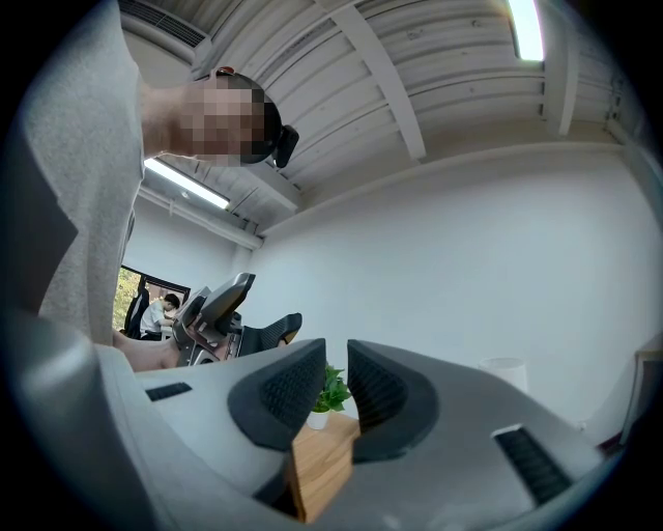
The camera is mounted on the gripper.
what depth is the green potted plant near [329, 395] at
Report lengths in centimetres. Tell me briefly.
From the viewpoint of this photo, the green potted plant near [329, 395] is 51.9 cm away.
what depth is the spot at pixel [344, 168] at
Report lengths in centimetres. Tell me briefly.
From the viewpoint of this photo, the spot at pixel [344, 168] is 174.8 cm away.
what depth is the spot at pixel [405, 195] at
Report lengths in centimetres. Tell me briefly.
From the viewpoint of this photo, the spot at pixel [405, 195] is 132.4 cm away.
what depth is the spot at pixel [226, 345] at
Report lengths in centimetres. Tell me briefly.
From the viewpoint of this photo, the spot at pixel [226, 345] is 20.7 cm away.
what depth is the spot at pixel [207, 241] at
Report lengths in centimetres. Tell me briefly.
From the viewpoint of this photo, the spot at pixel [207, 241] is 260.9 cm away.
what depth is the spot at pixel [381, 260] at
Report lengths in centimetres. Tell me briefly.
From the viewpoint of this photo, the spot at pixel [381, 260] is 129.3 cm away.
